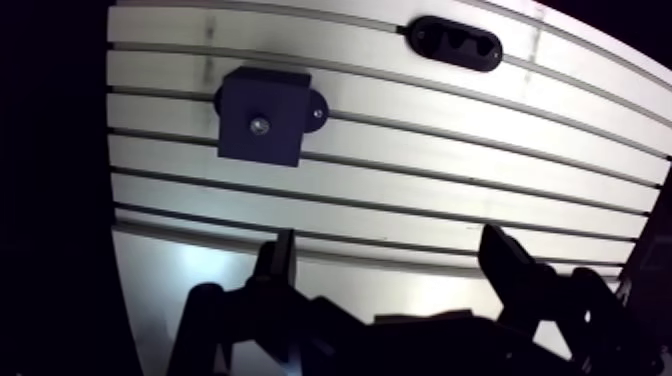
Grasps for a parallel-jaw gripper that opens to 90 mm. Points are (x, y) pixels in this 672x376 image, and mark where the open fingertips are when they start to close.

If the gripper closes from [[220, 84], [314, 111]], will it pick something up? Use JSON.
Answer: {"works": true}

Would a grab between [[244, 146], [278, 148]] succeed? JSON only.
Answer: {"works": false, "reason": "too_narrow"}

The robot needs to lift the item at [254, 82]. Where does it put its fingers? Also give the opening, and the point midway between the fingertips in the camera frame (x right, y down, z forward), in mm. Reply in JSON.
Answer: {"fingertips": [[217, 110], [313, 123]], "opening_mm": 90, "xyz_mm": [-52, -69, 345]}

